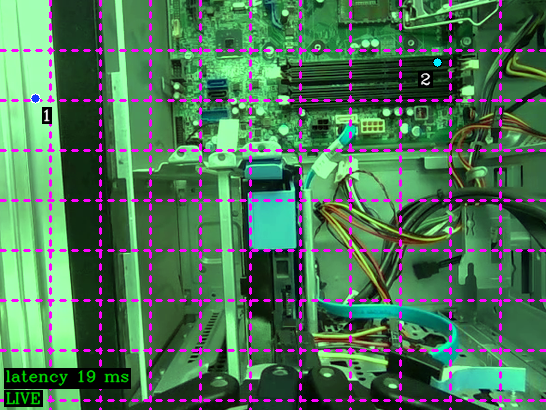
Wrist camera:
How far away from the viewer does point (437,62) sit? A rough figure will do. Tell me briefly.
In camera coordinates, point (437,62) has a depth of 0.29 m.
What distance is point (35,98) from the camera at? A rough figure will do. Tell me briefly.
The range from the camera to point (35,98) is 0.33 m.
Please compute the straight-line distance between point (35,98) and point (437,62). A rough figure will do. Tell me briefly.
As the crow flies, point (35,98) to point (437,62) is 0.35 m.
